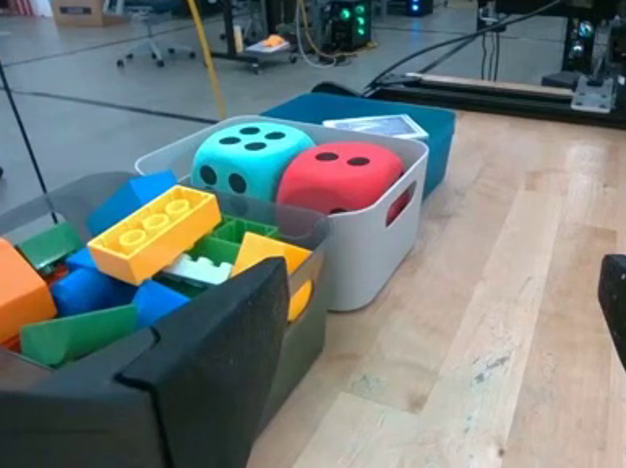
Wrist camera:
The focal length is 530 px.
the cyan die seen at <245, 154> lateral position vs fingertips (inches; use signs: + is left): +4.8
in-hand camera vertical offset from the gripper's centerline to the green brick seen at <57, 340> (inches; positive means down): +3.6
L/R offset from the gripper to the yellow brick seen at <158, 232> (inches; positive means left): +5.4
the green brick seen at <57, 340> lateral offset from jaws (inches; use signs: + is left): +6.3
fingertip plane to the cyan die seen at <245, 154> (inches): 11.2
fingers to the green brick seen at <57, 340> forward along the gripper's axis (inches): 3.8
